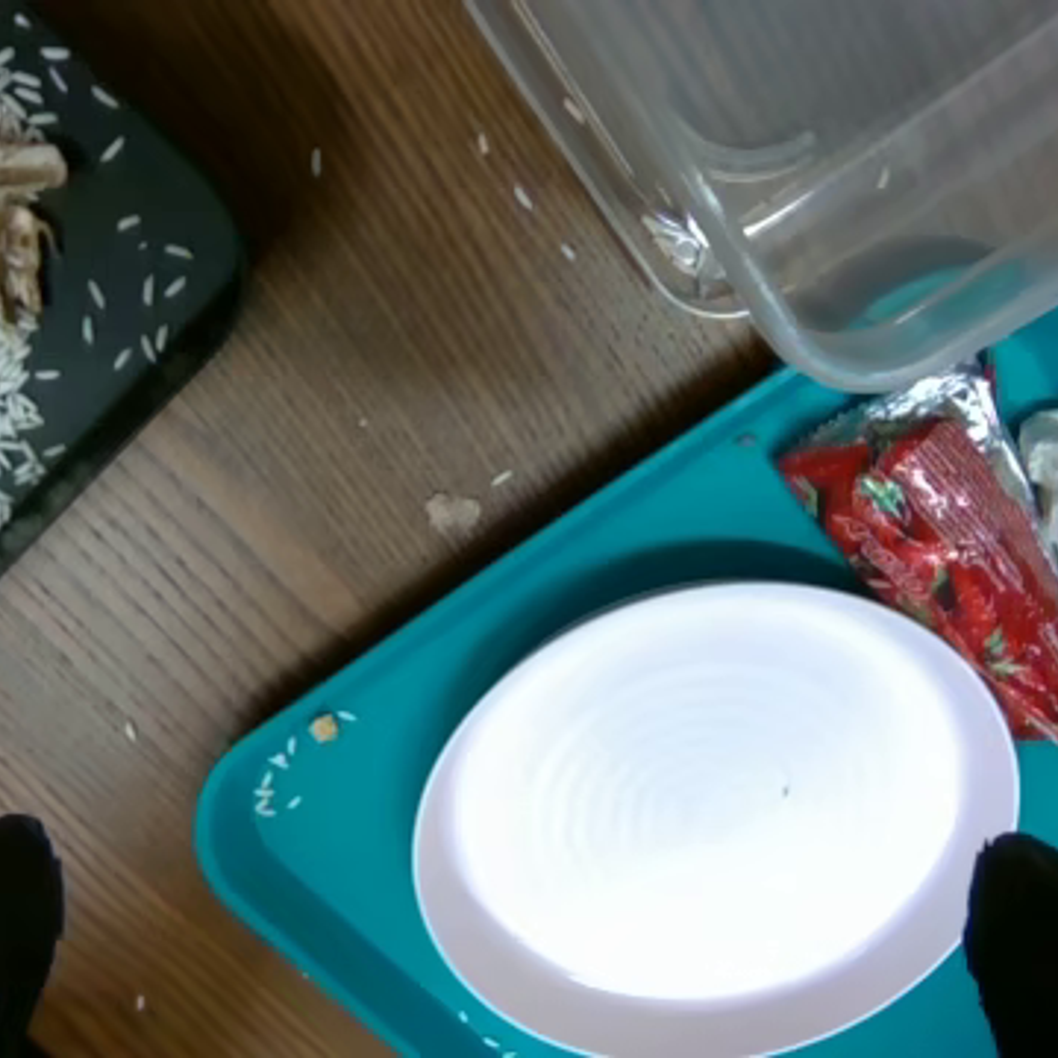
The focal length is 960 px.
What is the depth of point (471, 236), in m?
0.24
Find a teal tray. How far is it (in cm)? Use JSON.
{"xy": [695, 518], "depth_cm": 27.0}
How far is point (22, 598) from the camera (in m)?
0.27
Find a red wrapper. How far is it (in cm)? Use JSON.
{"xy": [897, 480], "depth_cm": 24.2}
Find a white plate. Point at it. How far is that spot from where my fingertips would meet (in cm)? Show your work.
Where the fingertips would meet: pixel (508, 868), depth ≈ 9.5 cm
White plate: pixel (721, 794), depth ≈ 30.3 cm
Ahead = object depth - fingertip depth = 30.3 - 9.5 = 20.8 cm
Right of the fingertips ≈ 6.6 cm
Down from the fingertips ≈ 5.0 cm
Distance = √(ahead² + right² + down²) = √(20.8² + 6.6² + 5.0²) = 22.4 cm
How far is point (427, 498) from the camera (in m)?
0.27
